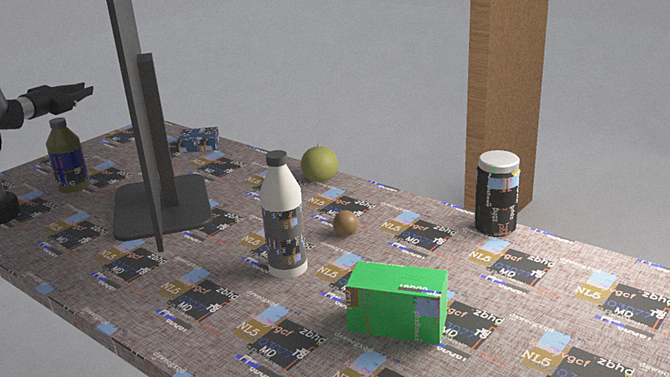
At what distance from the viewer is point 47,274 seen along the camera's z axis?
104.5 centimetres

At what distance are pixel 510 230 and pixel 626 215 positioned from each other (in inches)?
62.01

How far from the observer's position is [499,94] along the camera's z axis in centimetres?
211.3

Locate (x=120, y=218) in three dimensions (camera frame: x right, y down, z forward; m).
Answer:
(-0.381, 0.052, 1.180)

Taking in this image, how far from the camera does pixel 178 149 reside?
147.7 cm

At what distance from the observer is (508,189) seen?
1.024 metres

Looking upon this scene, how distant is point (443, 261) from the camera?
1012 mm

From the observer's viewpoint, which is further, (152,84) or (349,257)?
(152,84)

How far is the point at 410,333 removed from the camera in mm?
845

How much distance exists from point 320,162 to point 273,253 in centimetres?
30.8

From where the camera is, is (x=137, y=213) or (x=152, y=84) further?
(x=137, y=213)

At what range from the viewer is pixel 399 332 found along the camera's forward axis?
85.0cm

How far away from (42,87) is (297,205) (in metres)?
0.892

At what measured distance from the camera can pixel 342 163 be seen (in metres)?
2.991

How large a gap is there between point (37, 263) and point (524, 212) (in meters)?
1.850

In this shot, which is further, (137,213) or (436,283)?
(137,213)

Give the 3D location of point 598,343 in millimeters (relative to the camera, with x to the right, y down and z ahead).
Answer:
(328, 193, 825)
